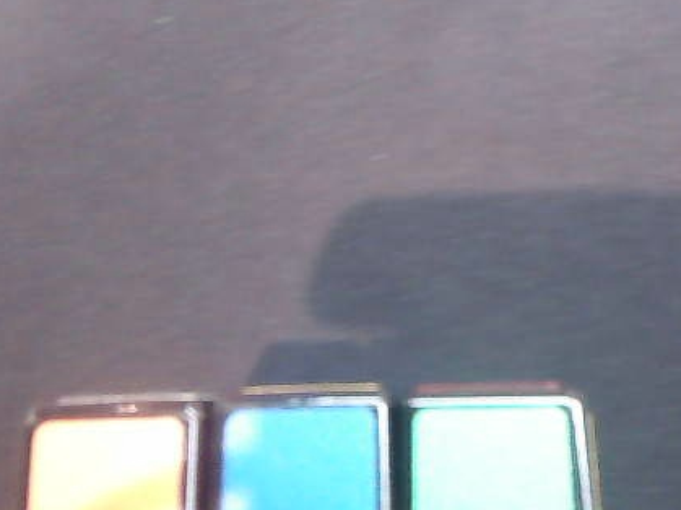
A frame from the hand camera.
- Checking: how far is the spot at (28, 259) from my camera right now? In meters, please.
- Its depth is about 0.161 m.
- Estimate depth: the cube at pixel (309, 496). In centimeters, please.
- I'd say 7.7 cm.
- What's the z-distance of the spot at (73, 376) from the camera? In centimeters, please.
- It's 15.3 cm away.
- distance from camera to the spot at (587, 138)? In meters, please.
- Roughly 0.135 m.
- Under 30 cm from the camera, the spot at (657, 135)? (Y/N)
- Y
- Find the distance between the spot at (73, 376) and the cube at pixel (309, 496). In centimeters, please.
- They're about 9.0 cm apart.
